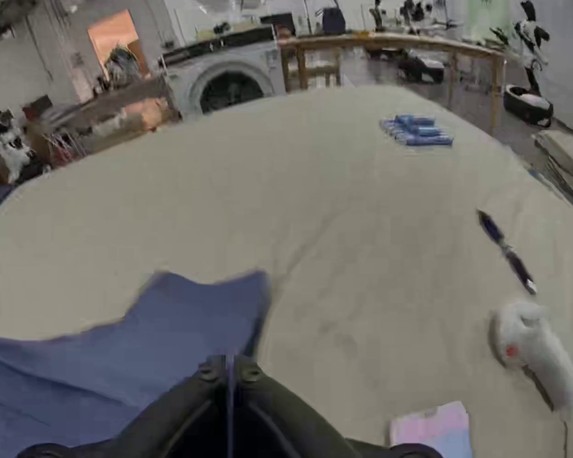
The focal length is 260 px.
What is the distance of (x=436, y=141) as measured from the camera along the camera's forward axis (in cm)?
49.0

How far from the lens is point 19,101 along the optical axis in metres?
2.885

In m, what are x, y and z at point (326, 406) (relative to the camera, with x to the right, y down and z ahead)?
(0.041, 0.145, 0.184)

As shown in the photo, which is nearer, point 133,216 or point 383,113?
point 133,216

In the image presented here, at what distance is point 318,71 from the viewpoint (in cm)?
215.2

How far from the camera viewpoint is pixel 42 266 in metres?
0.346

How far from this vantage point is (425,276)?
26.7 centimetres

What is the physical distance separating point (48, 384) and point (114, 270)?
0.192 metres

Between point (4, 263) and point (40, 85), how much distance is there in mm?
6413

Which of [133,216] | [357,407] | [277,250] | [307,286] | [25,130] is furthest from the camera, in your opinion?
[25,130]

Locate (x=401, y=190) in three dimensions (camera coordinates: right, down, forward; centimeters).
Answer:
(17.8, -5.9, 38.3)

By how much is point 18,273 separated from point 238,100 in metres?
1.330

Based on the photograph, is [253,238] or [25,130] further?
[25,130]

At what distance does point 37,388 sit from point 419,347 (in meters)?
0.437

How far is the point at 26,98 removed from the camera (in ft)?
10.053

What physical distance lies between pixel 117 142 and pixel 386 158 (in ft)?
5.319

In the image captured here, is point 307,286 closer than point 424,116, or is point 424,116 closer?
point 307,286

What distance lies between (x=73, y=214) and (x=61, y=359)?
0.400 metres

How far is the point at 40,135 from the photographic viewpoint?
293.6cm

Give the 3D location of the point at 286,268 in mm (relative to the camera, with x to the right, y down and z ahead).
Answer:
(1, 44, 299)

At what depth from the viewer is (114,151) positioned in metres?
0.764

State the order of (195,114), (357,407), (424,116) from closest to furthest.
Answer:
(357,407) → (424,116) → (195,114)

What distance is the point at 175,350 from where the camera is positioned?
0.225 meters
